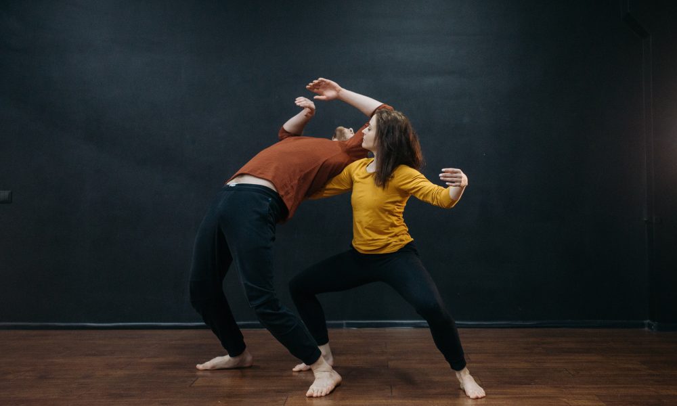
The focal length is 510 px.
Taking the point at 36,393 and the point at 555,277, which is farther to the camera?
the point at 555,277

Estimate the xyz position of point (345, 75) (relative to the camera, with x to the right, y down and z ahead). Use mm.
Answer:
(48, -855, 3422)

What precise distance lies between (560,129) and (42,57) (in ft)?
11.5

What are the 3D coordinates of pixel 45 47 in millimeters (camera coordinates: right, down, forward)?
(-1975, -1048, 3443)

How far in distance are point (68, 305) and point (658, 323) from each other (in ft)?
12.5

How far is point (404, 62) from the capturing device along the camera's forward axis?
3.43 m

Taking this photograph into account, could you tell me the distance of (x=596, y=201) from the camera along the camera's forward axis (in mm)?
3359

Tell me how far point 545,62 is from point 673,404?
2.25 metres

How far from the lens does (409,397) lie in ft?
6.63

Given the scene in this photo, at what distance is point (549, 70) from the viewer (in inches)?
134

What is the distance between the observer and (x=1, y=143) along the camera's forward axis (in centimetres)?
344

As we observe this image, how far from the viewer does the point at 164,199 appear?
343cm

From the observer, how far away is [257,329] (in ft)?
10.9

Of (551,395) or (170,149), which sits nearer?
(551,395)

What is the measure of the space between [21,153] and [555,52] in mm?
3636

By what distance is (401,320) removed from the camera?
3.36 meters

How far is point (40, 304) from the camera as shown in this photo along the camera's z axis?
11.1 feet

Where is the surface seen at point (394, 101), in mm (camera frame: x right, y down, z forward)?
(374, -683, 3420)

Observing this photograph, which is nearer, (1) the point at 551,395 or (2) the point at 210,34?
(1) the point at 551,395

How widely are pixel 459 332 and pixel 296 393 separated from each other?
151 centimetres

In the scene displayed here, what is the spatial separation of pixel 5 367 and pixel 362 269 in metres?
1.79
